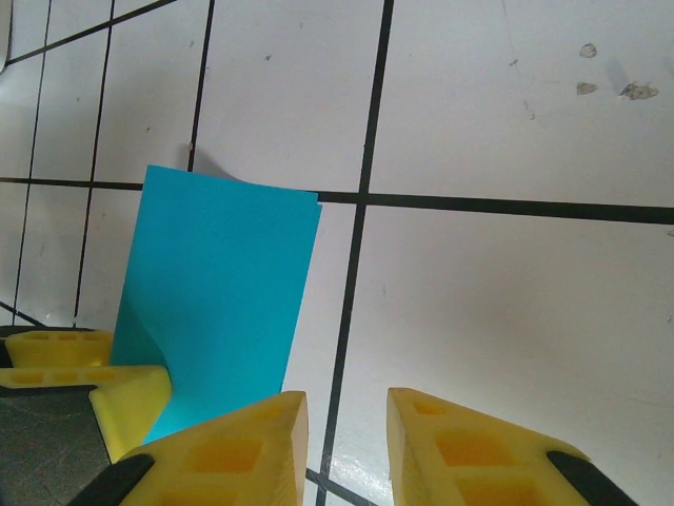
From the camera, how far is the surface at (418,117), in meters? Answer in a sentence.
The picture puts the surface at (418,117) at a depth of 0.133 m.
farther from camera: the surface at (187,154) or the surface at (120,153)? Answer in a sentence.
Between the surface at (187,154) and the surface at (120,153), the more distant from the lens is the surface at (120,153).
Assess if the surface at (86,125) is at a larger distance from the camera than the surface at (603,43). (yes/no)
Yes.
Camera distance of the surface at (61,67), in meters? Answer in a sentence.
From where the picture was taken, the surface at (61,67) is about 0.293 m away.
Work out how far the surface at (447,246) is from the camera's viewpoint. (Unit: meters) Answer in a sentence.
The surface at (447,246) appears at a camera distance of 0.126 m.
